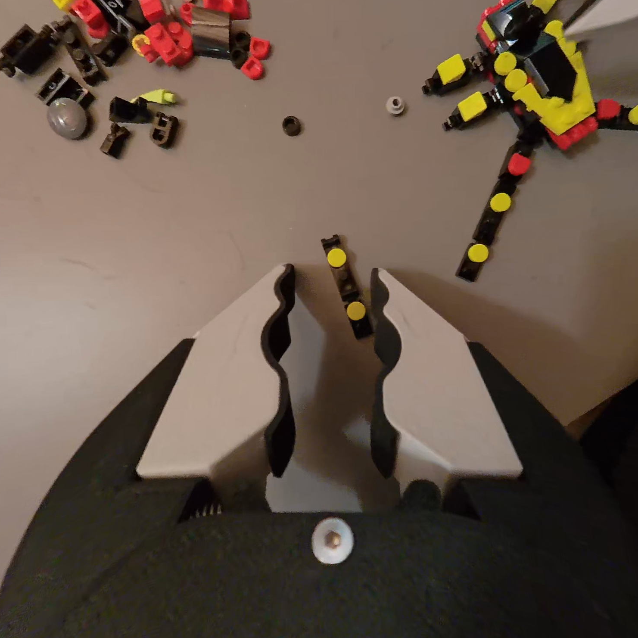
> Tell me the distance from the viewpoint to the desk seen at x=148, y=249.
approximately 15.6 centimeters
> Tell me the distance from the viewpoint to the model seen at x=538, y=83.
approximately 12.9 centimeters
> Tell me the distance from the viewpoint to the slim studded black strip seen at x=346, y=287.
approximately 15.2 centimeters
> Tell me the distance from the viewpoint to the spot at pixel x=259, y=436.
approximately 7.1 centimeters
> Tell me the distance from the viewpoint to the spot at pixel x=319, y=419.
approximately 15.7 centimeters
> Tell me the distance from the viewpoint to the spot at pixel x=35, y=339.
approximately 15.8 centimeters
